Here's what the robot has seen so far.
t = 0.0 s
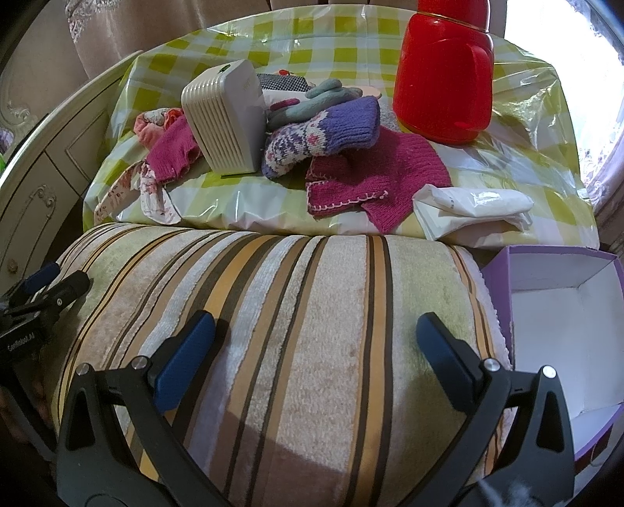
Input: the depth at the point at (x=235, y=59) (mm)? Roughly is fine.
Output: about 427 mm
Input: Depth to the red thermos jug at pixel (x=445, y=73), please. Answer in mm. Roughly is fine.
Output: about 183 mm
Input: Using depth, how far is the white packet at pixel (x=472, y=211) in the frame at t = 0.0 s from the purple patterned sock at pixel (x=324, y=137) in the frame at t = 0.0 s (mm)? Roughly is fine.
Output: about 136 mm
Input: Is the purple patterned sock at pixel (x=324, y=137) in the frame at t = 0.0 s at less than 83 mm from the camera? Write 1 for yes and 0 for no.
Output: 0
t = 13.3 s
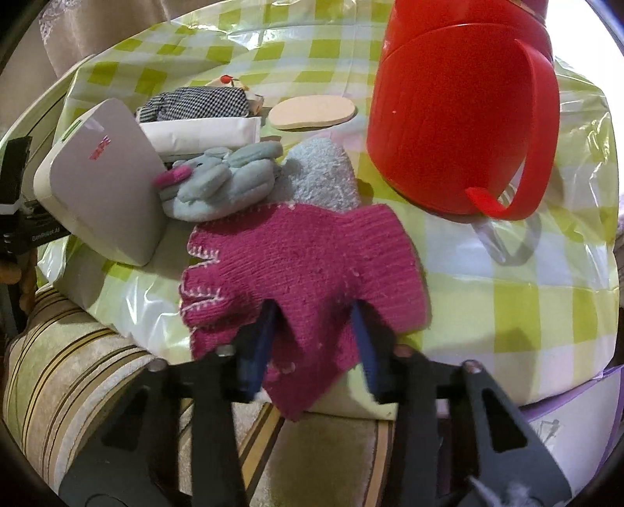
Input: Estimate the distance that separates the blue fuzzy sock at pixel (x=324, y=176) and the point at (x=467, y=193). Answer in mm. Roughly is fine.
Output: about 95 mm
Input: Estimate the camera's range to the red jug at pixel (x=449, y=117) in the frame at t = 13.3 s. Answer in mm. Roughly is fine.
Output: about 104 mm
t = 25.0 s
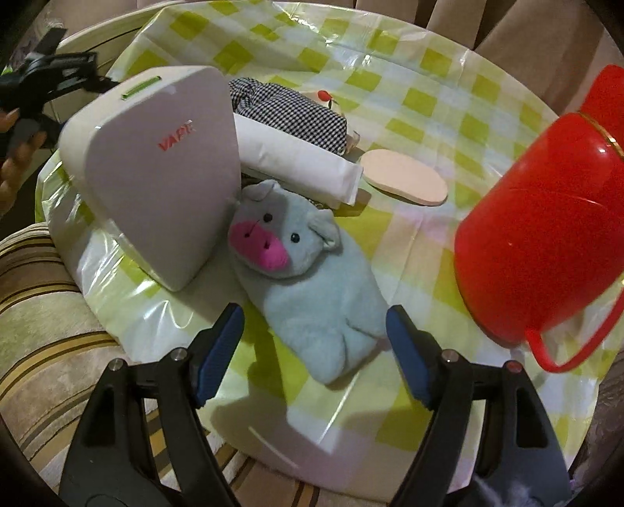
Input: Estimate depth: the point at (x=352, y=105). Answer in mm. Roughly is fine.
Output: about 321 mm
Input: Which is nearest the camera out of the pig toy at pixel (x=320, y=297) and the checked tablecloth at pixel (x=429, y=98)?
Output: the pig toy
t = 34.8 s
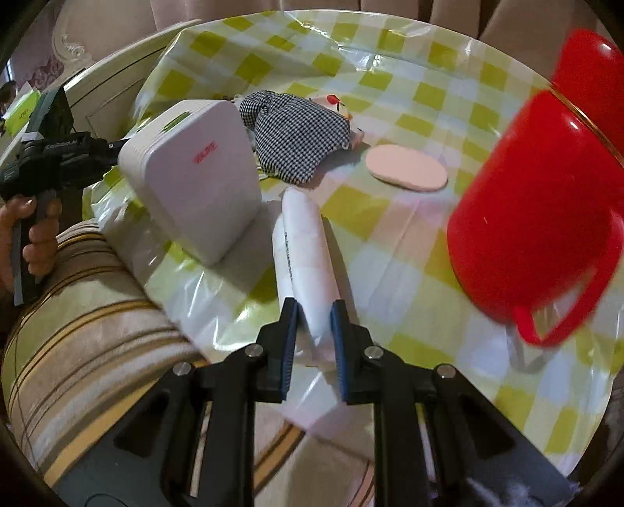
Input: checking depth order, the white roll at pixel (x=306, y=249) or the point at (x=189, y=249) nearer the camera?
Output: the white roll at pixel (x=306, y=249)
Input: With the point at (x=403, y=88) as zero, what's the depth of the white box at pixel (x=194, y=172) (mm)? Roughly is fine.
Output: about -228 mm
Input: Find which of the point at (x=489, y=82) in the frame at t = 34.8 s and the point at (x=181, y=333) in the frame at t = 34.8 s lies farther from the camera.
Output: the point at (x=489, y=82) in the frame at t = 34.8 s
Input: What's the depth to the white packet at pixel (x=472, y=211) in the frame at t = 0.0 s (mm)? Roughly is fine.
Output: about 169 mm
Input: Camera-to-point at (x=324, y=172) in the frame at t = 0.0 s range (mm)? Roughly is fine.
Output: about 207 mm
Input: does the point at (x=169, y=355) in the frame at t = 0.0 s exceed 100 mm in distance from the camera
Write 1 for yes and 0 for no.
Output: 0
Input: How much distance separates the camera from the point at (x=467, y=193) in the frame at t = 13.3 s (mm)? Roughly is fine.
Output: about 132 mm
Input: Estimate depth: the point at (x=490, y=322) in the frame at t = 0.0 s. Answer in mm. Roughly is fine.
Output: about 110 mm
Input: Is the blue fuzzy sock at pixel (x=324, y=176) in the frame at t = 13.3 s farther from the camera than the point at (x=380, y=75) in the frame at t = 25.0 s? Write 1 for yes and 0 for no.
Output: 0
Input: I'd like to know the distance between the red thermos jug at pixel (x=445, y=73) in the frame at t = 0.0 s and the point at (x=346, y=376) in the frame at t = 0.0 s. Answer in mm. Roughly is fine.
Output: about 289 mm
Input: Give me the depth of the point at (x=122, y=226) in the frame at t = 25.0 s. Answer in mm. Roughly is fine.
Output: about 73 mm
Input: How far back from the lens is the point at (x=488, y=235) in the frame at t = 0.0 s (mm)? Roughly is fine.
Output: about 188 mm
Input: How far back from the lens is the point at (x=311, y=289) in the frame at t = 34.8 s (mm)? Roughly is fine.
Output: about 126 mm
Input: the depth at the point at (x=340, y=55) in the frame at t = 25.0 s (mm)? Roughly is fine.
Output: about 359 mm
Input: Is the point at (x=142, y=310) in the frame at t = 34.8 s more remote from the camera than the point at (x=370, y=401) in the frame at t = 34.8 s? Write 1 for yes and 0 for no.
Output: 1
